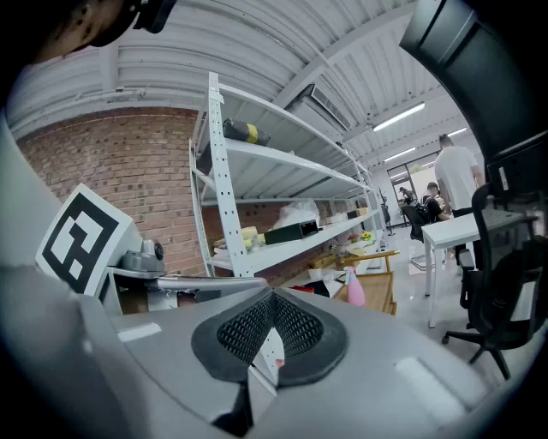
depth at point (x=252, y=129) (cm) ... 43.2
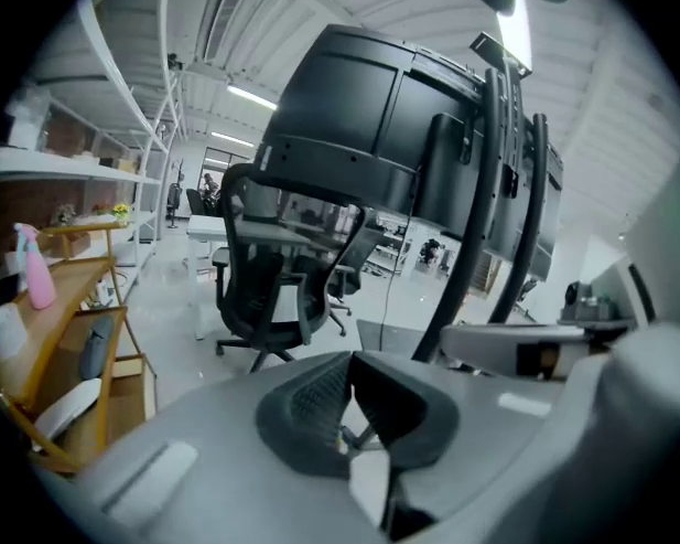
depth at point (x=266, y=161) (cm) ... 32.0
